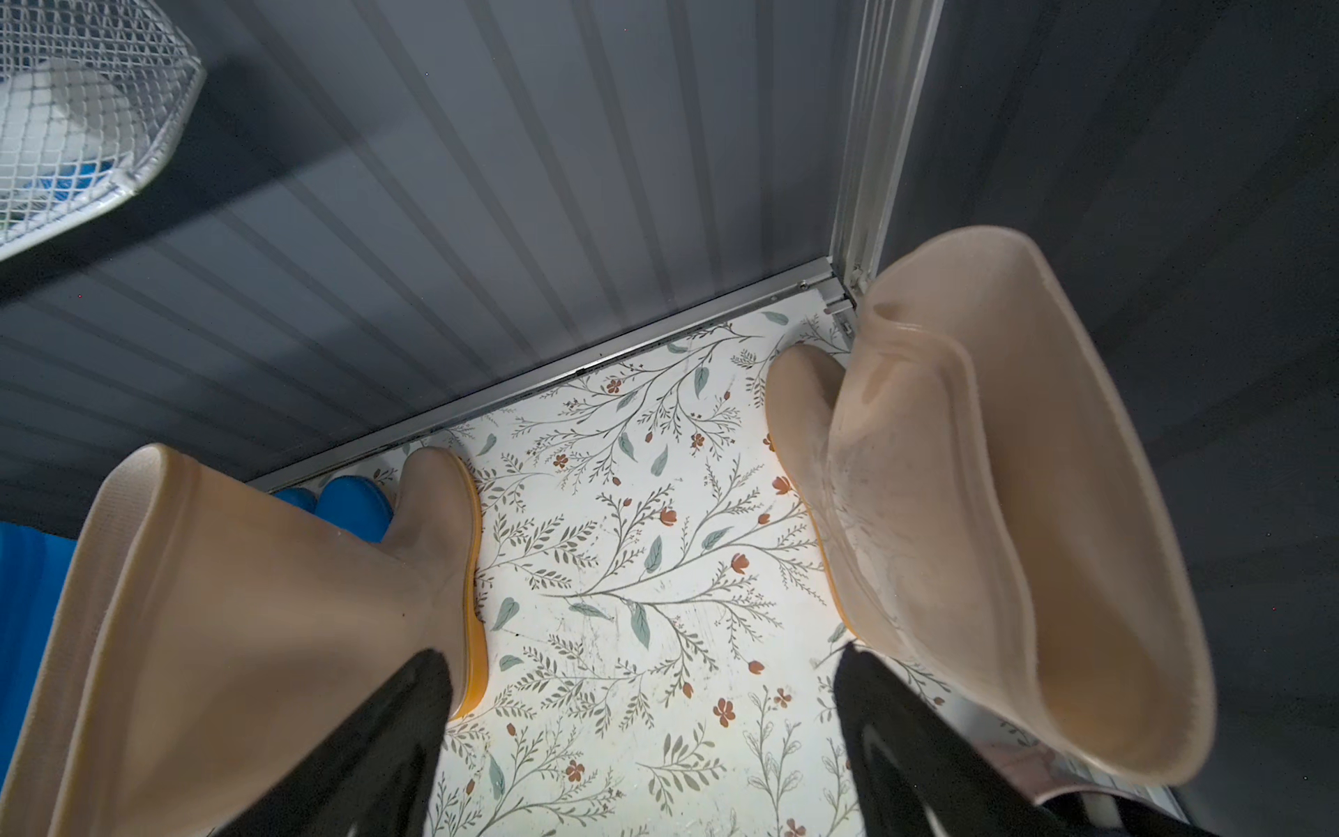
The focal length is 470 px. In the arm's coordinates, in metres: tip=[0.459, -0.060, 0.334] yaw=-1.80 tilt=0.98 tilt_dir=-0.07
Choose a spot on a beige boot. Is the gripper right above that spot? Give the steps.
Beige boot: pixel (1006, 570)
Where the gripper would land: (747, 682)
Offset right in the image ~ 0.093 m
Offset up in the image ~ 0.026 m
Image right, in the arm's axes = (cos(yaw), sin(yaw)) = (cos(-1.80), sin(-1.80)) = (-0.227, -0.974)
Image up, in the arm's axes = (-sin(yaw), cos(yaw)) = (0.974, -0.227)
Move = offset right * image right + offset up * image up = 0.093 * (-0.227, -0.974) + 0.026 * (0.974, -0.227) = (0.004, -0.096) m
Target = tip + move = (0.459, -0.060) + (0.004, -0.096) = (0.463, -0.156) m
Length of the move = sqrt(0.004**2 + (-0.096)**2) = 0.096 m
Lined up (within 0.02 m)? 0.096 >= 0.02, so no
